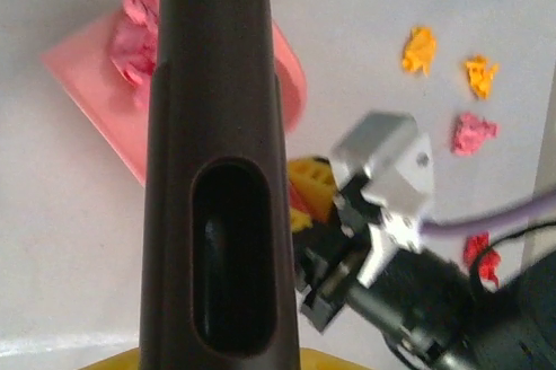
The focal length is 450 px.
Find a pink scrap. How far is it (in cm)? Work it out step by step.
Pixel: (475, 131)
Opposite edges: (470, 155), (479, 118)
Span in the image = √((479 - 470)² + (155 - 118)²) = 38 px
Actual span ≈ 4.3 cm
Depth = focal length × actual span / span in the image = 450 × 4.3 / 38 = 50.9 cm
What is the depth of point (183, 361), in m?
0.063
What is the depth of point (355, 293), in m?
0.255
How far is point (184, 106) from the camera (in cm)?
7.3
